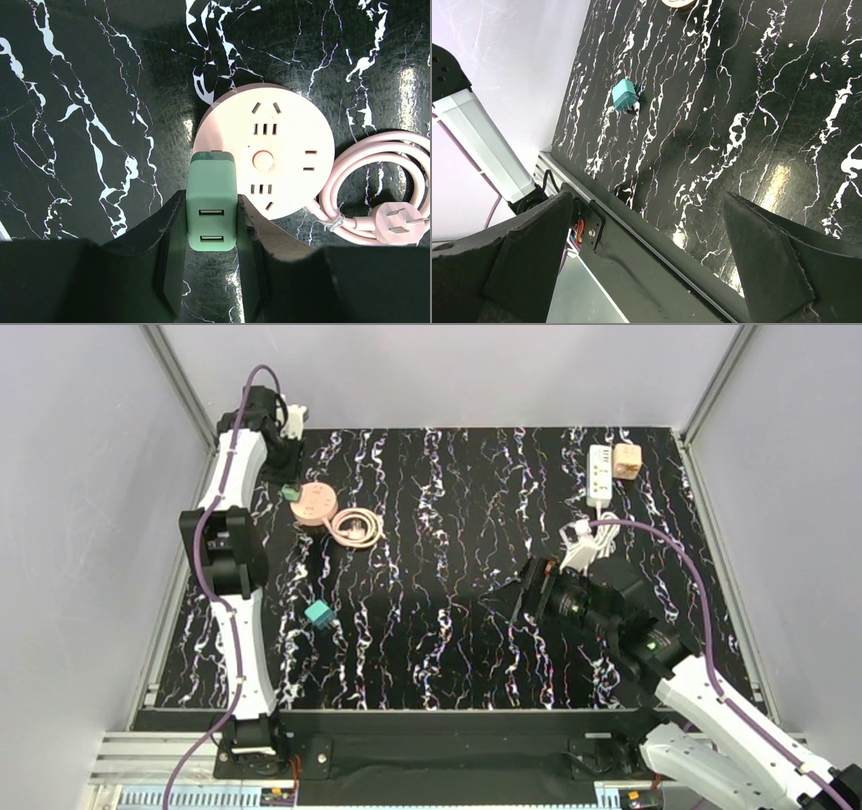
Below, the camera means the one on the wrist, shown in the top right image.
The estimated depth of the black rail at pixel (654, 248) from the camera is forty-two centimetres.
Side to side, the width of the teal adapter at pixel (624, 95) is about four centimetres.
The camera sees the teal adapter at pixel (624, 95) at a depth of forty-eight centimetres.
